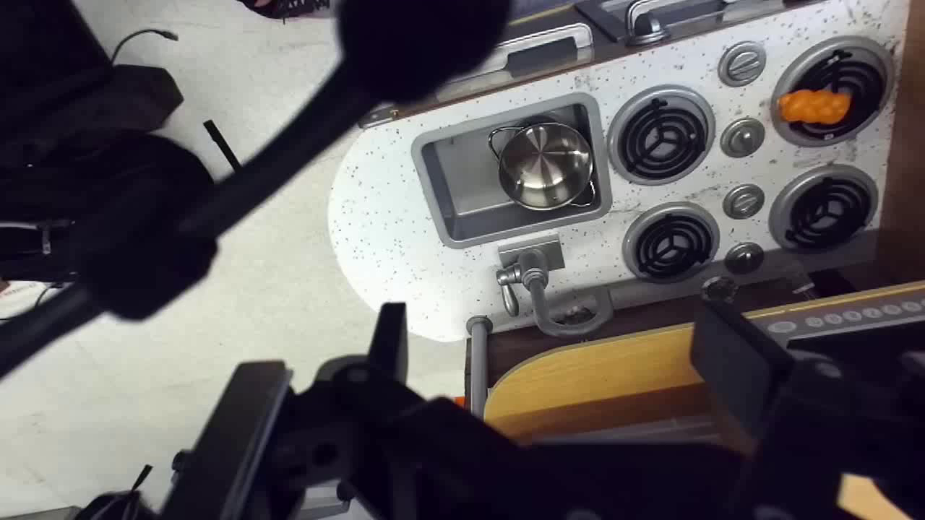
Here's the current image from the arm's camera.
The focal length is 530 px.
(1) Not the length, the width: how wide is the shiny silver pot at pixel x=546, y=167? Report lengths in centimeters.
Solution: around 13.4 centimeters
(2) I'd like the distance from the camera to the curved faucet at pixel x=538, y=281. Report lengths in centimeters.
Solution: around 73.6 centimeters
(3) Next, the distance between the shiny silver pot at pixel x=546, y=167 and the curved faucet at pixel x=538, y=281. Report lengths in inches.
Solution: around 6.3 inches
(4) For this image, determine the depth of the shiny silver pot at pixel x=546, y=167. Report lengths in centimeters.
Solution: around 74.3 centimeters
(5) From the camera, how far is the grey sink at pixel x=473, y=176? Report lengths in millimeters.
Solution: around 787 millimeters
